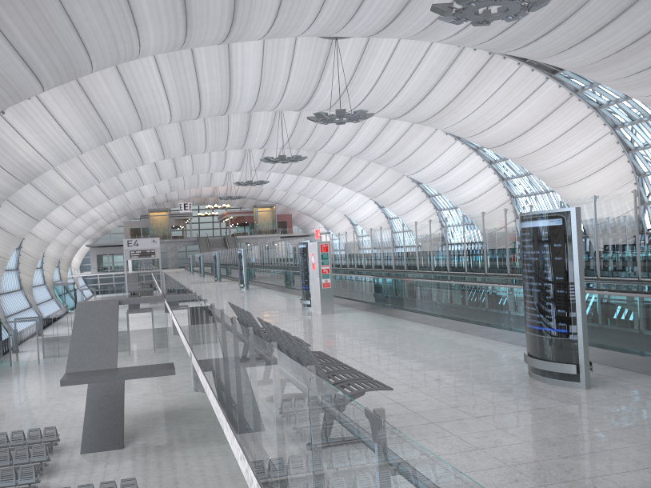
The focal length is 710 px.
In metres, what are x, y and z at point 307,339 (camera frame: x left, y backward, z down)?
(0.32, -12.79, 1.72)

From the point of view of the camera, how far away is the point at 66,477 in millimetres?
22259

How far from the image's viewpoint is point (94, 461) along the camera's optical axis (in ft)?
78.2

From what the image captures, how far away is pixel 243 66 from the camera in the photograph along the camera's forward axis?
43.5m

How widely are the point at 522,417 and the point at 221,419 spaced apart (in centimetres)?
325

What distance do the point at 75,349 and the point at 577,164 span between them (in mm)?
39772

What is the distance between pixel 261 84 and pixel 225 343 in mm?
40829

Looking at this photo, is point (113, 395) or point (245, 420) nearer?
point (245, 420)

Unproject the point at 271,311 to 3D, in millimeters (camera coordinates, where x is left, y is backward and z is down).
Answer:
(1473, -19466, 1852)

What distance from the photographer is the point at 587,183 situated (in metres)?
53.6

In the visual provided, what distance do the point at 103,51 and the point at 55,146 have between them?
16968mm

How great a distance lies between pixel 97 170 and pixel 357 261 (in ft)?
144

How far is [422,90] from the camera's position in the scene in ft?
158

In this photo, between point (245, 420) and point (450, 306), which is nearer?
point (245, 420)

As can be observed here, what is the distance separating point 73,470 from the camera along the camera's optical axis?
22.9 m

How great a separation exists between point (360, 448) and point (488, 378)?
6055 mm

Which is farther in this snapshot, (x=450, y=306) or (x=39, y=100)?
(x=39, y=100)

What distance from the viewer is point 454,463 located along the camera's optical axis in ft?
16.6

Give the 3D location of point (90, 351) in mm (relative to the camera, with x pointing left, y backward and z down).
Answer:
(8499, -25977, 3903)

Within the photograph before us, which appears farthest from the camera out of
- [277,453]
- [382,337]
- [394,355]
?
[382,337]

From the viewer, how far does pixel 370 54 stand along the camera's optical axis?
44.6 meters

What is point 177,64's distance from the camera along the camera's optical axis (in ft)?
137

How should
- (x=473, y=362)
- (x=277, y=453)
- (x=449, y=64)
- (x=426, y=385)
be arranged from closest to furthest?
(x=277, y=453) → (x=426, y=385) → (x=473, y=362) → (x=449, y=64)
